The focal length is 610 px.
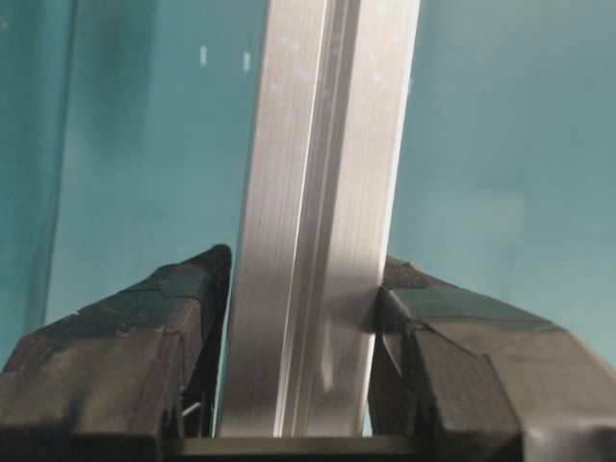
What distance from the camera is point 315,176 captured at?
11.5 centimetres

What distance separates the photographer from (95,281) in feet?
1.39

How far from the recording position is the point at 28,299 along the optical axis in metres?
0.42

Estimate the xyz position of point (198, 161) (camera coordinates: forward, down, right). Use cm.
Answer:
(42.2, -4.5, -6.8)

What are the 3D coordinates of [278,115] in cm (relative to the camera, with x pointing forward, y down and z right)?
(11.3, -2.1, -0.3)

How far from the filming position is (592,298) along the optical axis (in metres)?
0.44

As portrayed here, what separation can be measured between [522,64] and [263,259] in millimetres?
372

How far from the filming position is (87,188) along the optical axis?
0.42 metres

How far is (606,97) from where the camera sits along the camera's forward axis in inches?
17.09

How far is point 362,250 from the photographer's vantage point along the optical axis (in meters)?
0.12

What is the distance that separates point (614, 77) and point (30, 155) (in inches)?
16.22

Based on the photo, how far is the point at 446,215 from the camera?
43.3 cm

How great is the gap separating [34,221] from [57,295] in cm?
5.3

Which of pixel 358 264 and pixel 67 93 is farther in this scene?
pixel 67 93

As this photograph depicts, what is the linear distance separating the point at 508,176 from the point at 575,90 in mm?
76

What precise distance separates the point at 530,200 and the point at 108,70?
307 millimetres

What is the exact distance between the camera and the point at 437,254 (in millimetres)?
434

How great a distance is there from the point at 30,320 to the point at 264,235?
1.182ft

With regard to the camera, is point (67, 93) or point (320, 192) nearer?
point (320, 192)

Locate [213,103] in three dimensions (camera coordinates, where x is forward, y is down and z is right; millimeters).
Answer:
(420, -85, -57)
